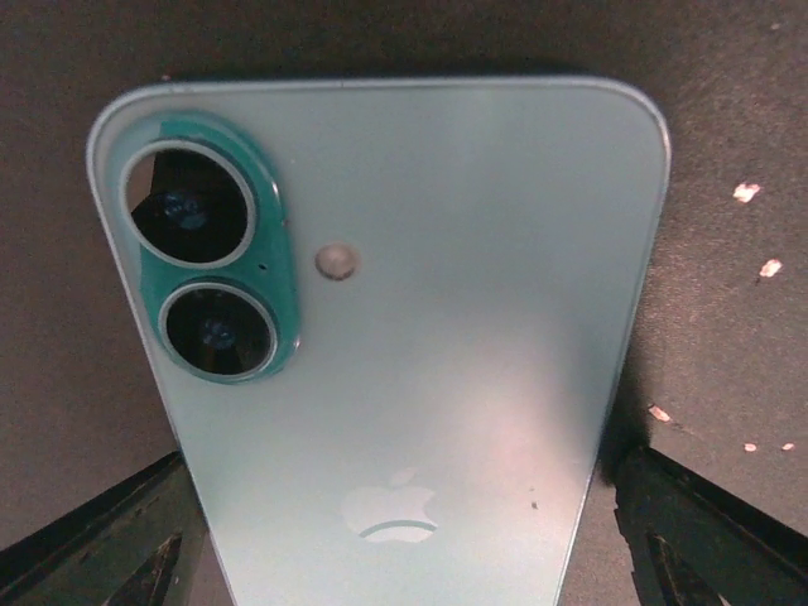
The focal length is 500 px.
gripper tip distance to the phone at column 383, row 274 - 5 centimetres
